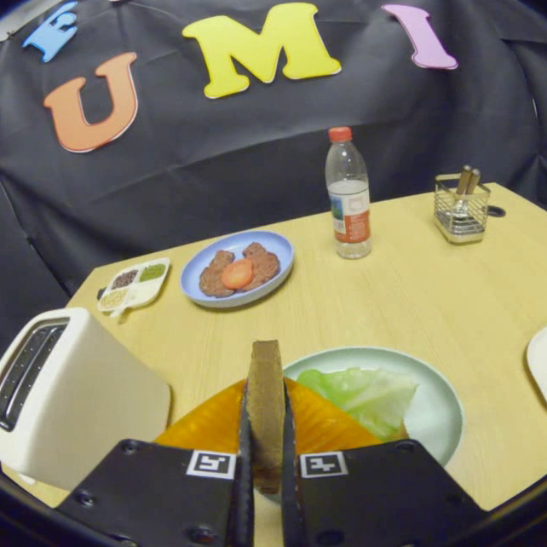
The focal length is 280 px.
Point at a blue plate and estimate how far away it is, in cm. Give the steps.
Location: (273, 241)
Edges: (182, 290), (292, 249)
Apparent size = √((292 - 182)² + (290 - 249)²) = 117 px
Real size ≈ 21.3 cm
Depth = focal length · real size / apparent size = 280 · 21.3 / 117 = 51.0 cm
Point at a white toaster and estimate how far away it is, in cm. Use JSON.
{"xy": [72, 399], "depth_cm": 13.4}
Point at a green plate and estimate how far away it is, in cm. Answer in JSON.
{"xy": [436, 416], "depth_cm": 17.5}
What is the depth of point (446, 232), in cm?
41.8
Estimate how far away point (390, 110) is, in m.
0.587
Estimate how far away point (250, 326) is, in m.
0.375
